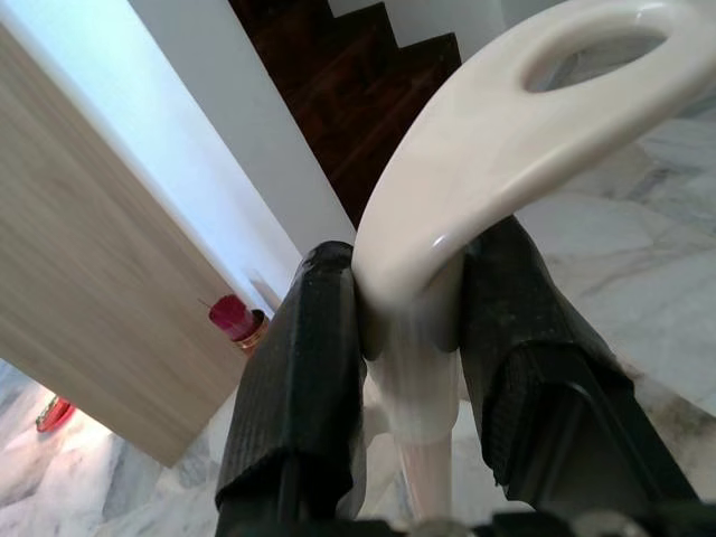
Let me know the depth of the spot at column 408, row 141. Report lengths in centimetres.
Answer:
7.2 cm
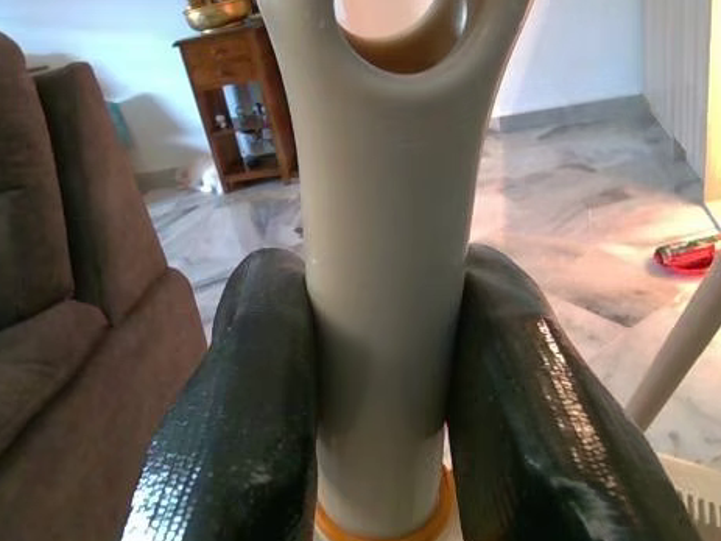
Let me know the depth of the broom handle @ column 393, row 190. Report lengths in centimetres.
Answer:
6.8 cm
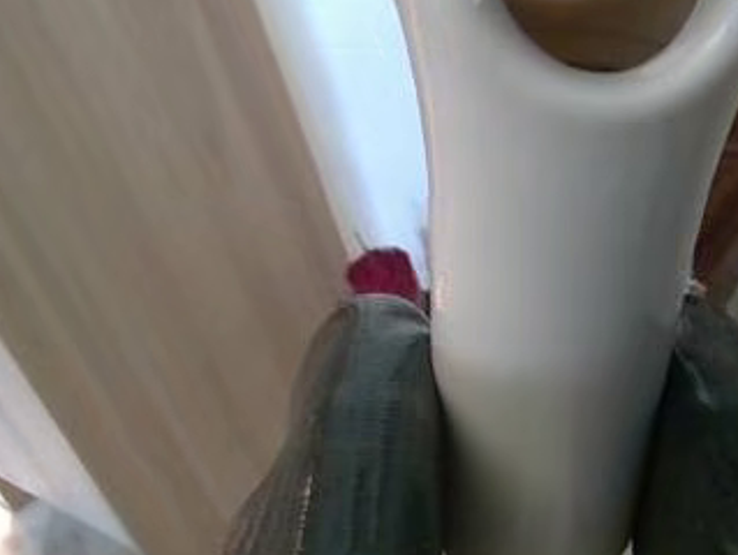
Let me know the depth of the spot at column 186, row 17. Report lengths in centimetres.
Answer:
103.5 cm
